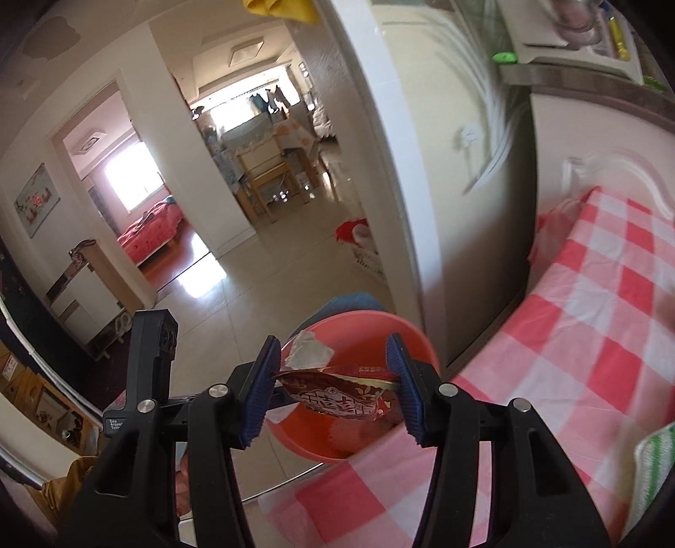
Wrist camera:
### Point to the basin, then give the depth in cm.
(367,329), 37.5 cm

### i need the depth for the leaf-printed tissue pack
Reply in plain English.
This photo doesn't show any leaf-printed tissue pack.

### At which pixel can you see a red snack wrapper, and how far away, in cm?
(338,394), 10.2 cm

